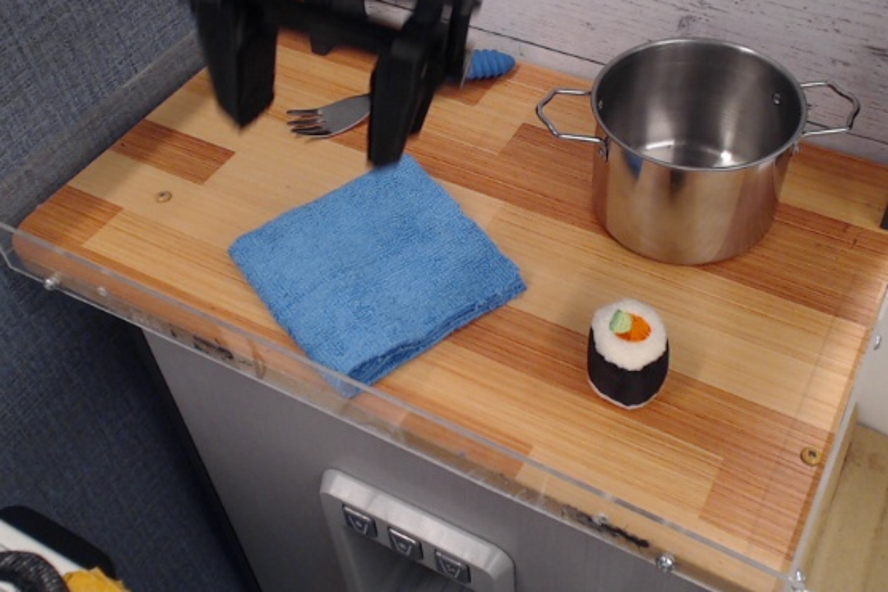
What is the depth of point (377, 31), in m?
0.313
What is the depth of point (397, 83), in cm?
30.8
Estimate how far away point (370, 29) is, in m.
0.313
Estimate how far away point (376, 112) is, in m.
0.318
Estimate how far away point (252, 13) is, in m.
0.321
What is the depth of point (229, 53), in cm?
32.1
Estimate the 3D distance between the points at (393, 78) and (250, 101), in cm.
6.7
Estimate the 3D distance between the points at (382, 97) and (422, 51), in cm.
2.3
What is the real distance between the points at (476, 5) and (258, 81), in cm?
9.4
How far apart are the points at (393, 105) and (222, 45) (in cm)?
6.2
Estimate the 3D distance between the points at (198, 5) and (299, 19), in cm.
3.3
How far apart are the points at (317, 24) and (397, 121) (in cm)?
4.1
